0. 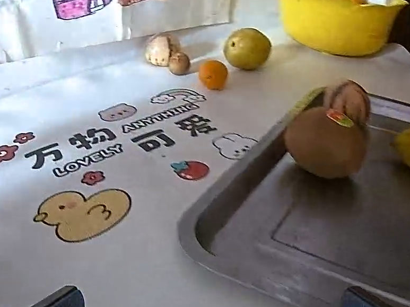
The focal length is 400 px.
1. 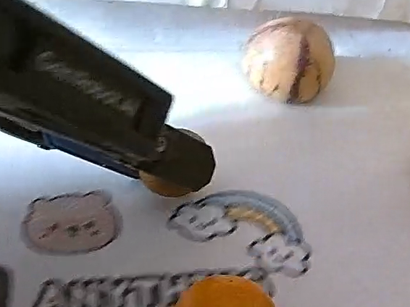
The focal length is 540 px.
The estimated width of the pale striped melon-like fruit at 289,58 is 48 mm.
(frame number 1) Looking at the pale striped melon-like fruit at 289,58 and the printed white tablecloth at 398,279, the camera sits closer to the printed white tablecloth.
